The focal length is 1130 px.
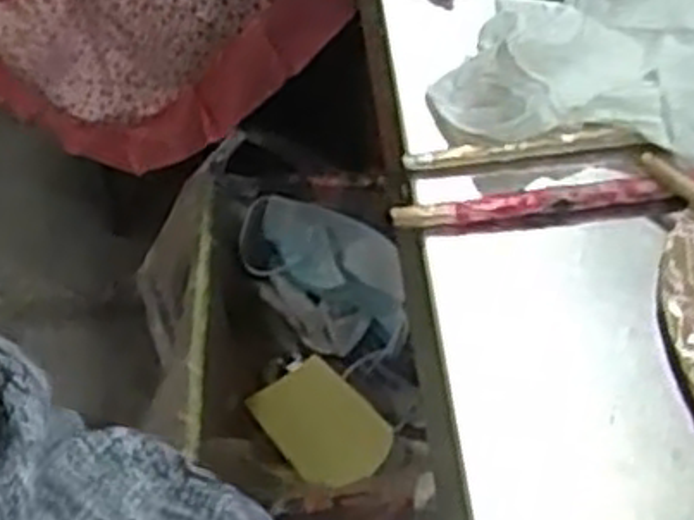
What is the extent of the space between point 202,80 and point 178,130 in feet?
0.256

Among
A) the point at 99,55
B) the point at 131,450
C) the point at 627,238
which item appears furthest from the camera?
the point at 99,55

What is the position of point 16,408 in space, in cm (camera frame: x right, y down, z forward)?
(-8.8, 4.0, 29.4)

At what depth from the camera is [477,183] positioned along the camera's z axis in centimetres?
48.4

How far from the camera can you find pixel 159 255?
98.7 cm

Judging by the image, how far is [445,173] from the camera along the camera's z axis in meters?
0.480

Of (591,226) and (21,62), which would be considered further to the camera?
(21,62)

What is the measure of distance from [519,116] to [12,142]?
1083mm

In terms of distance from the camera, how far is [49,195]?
1432 mm

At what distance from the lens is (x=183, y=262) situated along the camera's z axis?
3.178ft

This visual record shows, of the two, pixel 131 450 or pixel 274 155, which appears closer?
pixel 131 450

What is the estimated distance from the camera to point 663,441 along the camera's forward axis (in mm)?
413

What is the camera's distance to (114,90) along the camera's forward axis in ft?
3.501

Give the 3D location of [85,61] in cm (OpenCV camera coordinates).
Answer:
(-24.9, -19.0, 105.6)

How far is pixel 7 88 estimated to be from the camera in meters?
1.193

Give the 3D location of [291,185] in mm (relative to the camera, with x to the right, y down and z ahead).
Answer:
(-47, -63, 945)

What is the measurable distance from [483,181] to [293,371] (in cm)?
46.2

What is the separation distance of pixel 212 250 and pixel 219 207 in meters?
0.037

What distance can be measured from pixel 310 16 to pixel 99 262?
64.8 cm

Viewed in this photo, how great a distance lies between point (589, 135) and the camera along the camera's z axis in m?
0.486

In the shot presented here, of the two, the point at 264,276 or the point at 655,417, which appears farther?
the point at 264,276

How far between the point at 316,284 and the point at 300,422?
11.6cm

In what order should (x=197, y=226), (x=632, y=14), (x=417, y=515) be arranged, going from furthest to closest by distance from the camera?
(x=197, y=226) > (x=417, y=515) > (x=632, y=14)
